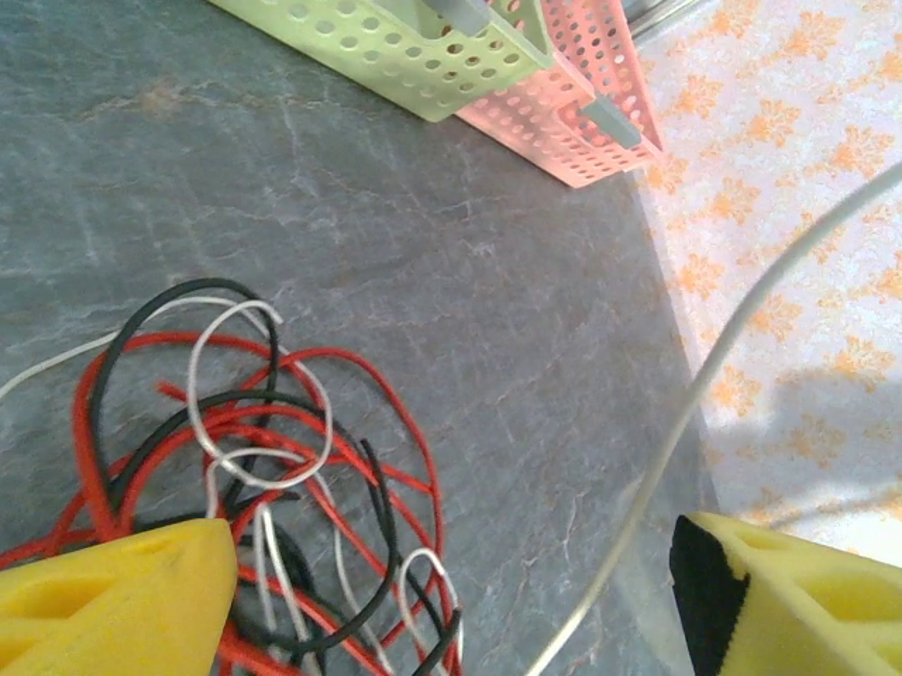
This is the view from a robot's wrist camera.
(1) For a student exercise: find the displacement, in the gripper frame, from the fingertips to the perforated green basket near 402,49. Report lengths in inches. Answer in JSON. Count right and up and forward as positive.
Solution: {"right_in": -1.0, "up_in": 3.2, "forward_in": 9.5}
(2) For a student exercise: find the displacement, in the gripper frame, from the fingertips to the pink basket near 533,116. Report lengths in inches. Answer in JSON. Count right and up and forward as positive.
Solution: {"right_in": 2.2, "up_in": 1.8, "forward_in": 13.5}
